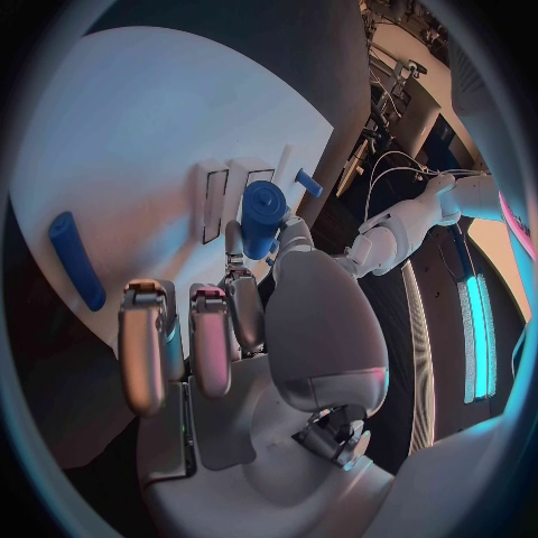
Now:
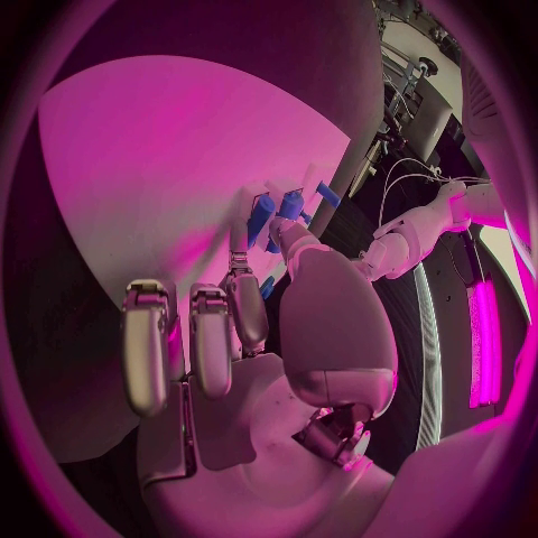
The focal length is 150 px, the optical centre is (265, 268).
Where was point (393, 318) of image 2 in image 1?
[382, 315]
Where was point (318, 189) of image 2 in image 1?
[299, 178]
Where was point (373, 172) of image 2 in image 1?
[361, 171]
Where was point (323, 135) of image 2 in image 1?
[300, 115]
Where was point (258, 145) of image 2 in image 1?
[216, 115]
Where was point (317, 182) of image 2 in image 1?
[296, 169]
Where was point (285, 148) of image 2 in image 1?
[252, 123]
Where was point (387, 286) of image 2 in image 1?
[374, 282]
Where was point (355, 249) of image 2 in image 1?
[341, 246]
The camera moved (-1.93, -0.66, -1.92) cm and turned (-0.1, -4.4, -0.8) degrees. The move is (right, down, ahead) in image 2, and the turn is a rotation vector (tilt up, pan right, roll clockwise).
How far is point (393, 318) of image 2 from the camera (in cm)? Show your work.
Same point in image 1: (382, 315)
Lens distortion: too large to triangulate
Estimated depth ≈ 125.0 cm
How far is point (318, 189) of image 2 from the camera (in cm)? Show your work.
Same point in image 1: (299, 178)
Lens distortion: too large to triangulate
Estimated depth ≈ 22.2 cm
